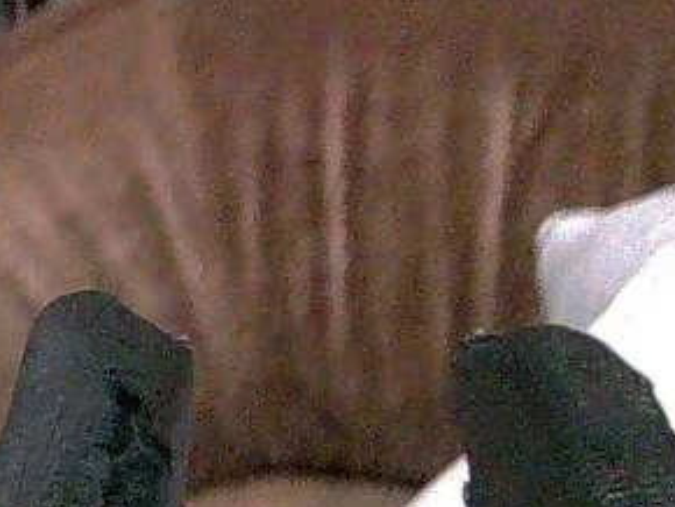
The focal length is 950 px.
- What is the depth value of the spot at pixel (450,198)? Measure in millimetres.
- The camera is 589 mm from the spot at pixel (450,198).
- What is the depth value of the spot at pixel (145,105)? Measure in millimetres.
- The camera is 616 mm from the spot at pixel (145,105).
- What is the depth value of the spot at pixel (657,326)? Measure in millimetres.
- The camera is 389 mm from the spot at pixel (657,326).
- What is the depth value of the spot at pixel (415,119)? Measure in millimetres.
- The camera is 591 mm from the spot at pixel (415,119).
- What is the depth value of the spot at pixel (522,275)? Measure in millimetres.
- The camera is 578 mm from the spot at pixel (522,275).
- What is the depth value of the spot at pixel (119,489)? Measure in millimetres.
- The camera is 67 mm from the spot at pixel (119,489).
